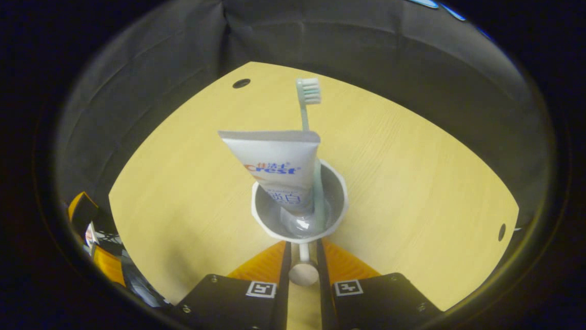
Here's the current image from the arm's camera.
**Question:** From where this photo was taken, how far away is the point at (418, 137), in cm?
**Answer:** The camera is 25.9 cm from the point at (418, 137).

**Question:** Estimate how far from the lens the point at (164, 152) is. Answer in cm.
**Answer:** About 32.0 cm from the camera.

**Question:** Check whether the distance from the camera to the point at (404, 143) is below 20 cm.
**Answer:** No

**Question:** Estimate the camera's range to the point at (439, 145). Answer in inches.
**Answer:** Around 9.5 in.

